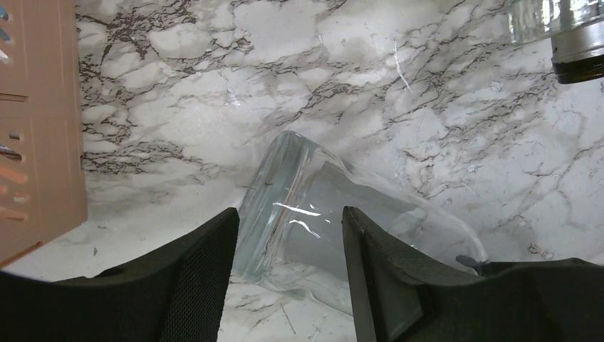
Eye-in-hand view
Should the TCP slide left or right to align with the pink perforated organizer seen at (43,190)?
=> I'm going with left.
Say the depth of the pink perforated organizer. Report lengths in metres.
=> Approximately 0.174 metres.
